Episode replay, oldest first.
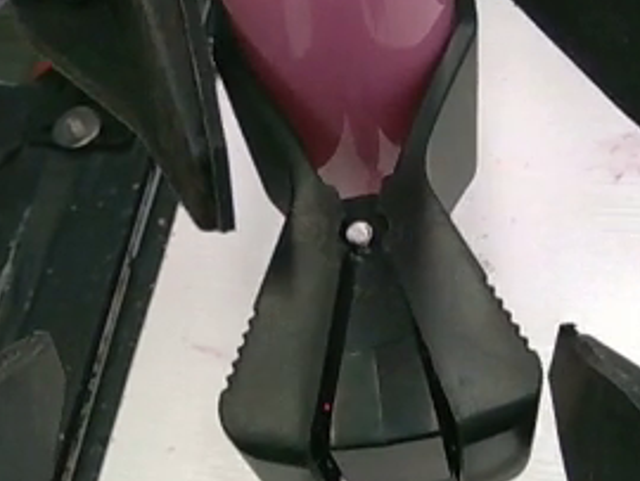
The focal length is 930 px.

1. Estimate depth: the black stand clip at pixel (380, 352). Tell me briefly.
Approximately 119 millimeters.
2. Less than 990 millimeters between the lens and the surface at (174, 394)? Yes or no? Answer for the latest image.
Yes.
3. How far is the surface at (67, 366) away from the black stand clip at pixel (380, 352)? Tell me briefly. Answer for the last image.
My estimate is 389 millimeters.
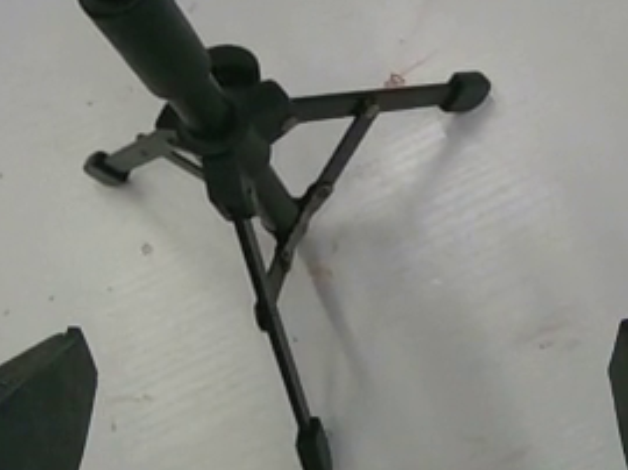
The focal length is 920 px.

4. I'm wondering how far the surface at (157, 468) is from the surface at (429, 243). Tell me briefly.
Around 130 millimeters, point to point.
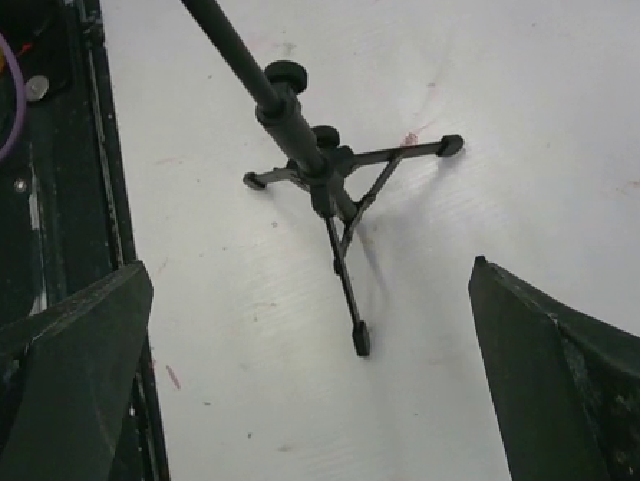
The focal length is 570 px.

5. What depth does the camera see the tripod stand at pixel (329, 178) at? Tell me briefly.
Estimated at 312 millimeters.
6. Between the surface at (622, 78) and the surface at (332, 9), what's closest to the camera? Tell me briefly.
The surface at (622, 78) is in front.
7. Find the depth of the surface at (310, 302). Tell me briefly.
That's 399 millimeters.
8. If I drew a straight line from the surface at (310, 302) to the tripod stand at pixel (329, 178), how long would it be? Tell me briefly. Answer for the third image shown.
I'd say 117 millimeters.
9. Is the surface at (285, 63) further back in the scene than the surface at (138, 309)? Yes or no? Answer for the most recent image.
Yes.
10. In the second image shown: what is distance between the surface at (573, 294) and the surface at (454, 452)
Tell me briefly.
My estimate is 71 millimeters.
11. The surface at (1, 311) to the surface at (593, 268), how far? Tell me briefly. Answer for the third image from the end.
Close to 310 millimeters.
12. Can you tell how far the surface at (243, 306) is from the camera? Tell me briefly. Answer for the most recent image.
414 millimeters from the camera.
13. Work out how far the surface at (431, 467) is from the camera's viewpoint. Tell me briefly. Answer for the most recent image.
I'd estimate 346 millimeters.
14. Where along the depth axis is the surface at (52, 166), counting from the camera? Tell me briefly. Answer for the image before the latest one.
Close to 398 millimeters.
